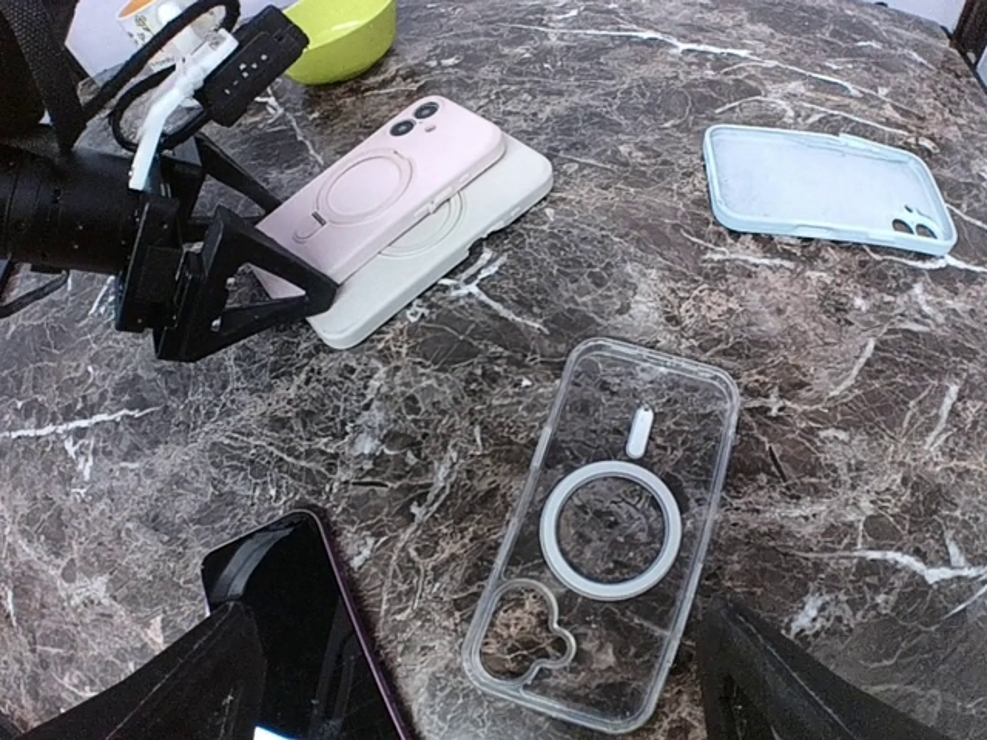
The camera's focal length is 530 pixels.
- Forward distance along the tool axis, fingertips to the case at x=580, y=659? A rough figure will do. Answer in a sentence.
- The fingertips would draw even with the case at x=580, y=659 after a forward move of 5 cm.
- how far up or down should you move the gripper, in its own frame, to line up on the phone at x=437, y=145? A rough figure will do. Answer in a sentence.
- For the arm to point straight at the phone at x=437, y=145, its up/down shift in the gripper's own frame is 8 cm up.
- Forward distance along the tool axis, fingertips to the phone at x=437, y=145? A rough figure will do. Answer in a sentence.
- The fingertips would draw even with the phone at x=437, y=145 after a forward move of 23 cm.
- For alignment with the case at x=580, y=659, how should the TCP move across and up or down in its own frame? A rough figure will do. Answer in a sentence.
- The in-plane displacement from the gripper axis to the case at x=580, y=659 amounts to 4 cm to the right and 9 cm down.
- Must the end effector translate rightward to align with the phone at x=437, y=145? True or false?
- false
